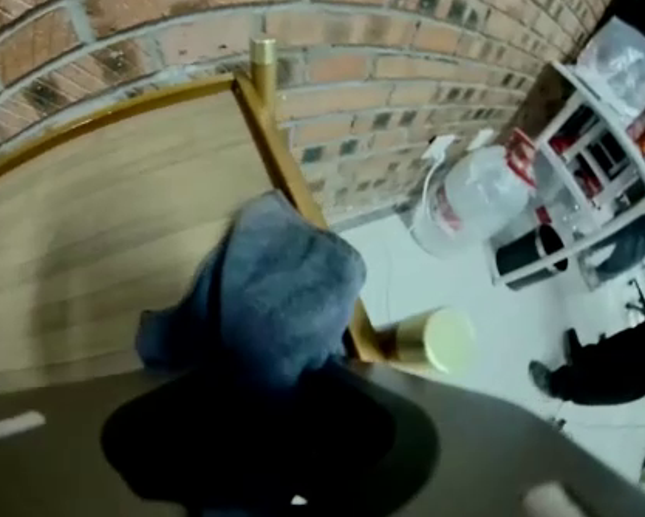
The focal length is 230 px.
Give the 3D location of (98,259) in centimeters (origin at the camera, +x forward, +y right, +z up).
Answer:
(9.8, -13.0, -0.3)

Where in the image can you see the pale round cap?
[436,338]

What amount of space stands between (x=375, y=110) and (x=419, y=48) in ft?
0.45

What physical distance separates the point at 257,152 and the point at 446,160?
0.76 meters

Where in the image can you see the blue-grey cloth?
(269, 294)

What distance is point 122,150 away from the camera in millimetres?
127

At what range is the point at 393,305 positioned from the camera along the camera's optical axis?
2.777ft

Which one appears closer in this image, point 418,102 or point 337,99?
point 337,99

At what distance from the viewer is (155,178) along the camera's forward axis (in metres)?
0.12

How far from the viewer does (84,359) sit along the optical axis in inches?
3.07

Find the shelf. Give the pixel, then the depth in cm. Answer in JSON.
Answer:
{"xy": [81, 242], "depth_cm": 9.7}

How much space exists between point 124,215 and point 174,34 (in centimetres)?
21.4

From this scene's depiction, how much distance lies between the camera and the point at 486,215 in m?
0.65

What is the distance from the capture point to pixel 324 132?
39.4 centimetres

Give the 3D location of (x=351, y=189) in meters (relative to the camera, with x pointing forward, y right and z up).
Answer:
(0.637, 0.085, 0.189)

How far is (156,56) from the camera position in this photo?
0.16m

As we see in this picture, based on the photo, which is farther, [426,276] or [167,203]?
[426,276]

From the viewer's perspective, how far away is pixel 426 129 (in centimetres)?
51.6

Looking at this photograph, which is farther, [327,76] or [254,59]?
[327,76]

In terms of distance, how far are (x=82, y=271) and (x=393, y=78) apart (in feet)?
1.59
